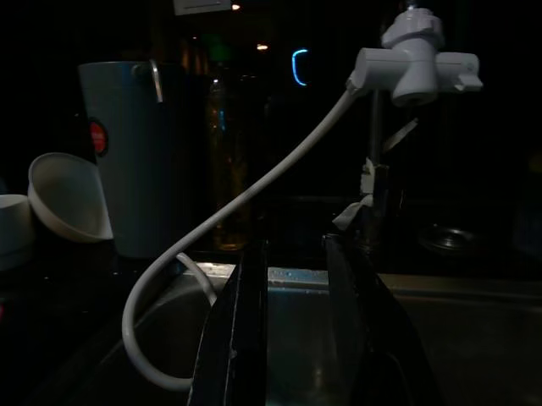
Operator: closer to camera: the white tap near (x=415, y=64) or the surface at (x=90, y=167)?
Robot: white tap near (x=415, y=64)
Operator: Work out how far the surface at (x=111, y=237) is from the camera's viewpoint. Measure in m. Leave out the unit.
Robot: 0.484
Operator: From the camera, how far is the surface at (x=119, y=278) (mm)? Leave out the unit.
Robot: 396
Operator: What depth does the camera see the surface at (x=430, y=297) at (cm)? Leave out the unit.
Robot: 39.1
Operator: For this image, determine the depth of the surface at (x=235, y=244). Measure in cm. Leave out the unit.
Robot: 47.2
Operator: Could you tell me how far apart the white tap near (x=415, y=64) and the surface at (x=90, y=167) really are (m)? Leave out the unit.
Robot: 0.495
